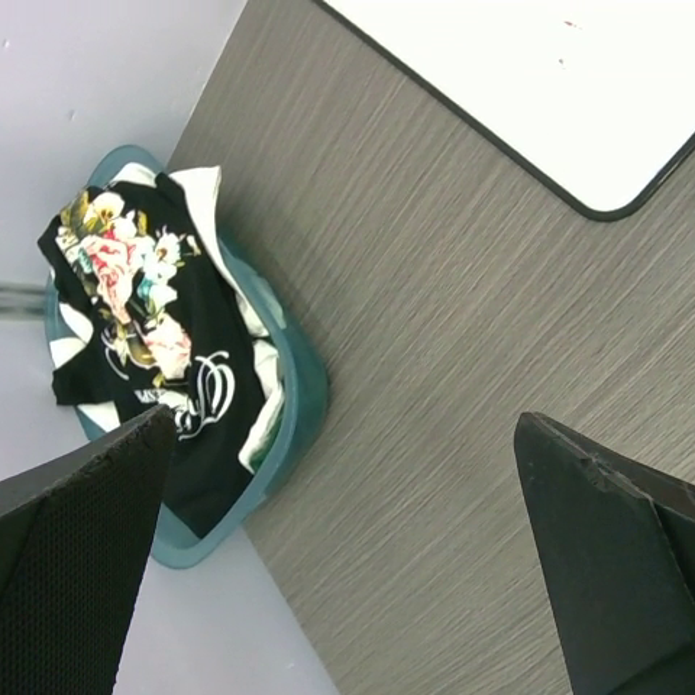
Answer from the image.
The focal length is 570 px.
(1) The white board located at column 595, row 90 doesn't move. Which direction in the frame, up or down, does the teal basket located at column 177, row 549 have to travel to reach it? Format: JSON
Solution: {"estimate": "up"}
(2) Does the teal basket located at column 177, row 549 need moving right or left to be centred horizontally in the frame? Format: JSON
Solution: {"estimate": "right"}
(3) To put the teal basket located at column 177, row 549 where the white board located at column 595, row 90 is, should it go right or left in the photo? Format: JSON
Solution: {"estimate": "right"}
